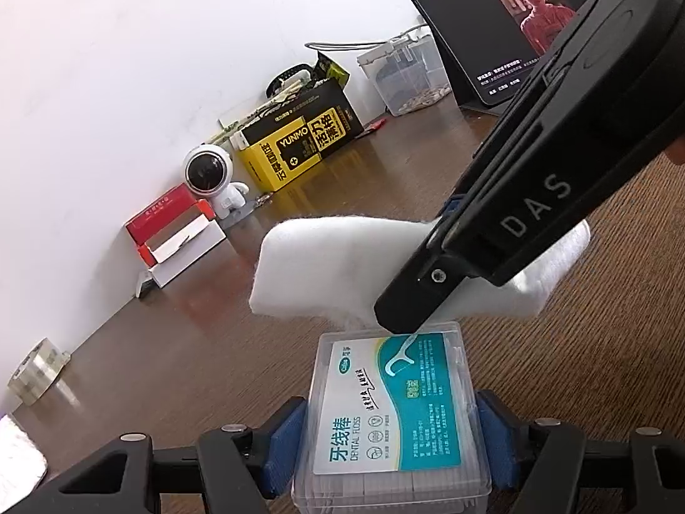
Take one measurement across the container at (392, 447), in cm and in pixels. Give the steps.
Actual size ≈ 4.9 cm
Edge pixels: (303, 438), (478, 422)
Apparent size = √((478 − 303)² + (438 − 422)²) = 176 px
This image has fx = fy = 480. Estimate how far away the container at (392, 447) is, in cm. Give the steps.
Distance from the camera = focal length × actual size ÷ apparent size = 480 × 4.9 ÷ 176 = 13.4 cm
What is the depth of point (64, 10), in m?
0.544
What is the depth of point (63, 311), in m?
0.636
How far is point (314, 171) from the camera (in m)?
0.733
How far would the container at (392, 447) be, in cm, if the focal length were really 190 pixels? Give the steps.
Distance from the camera = focal length × actual size ÷ apparent size = 190 × 4.9 ÷ 176 = 5.3 cm
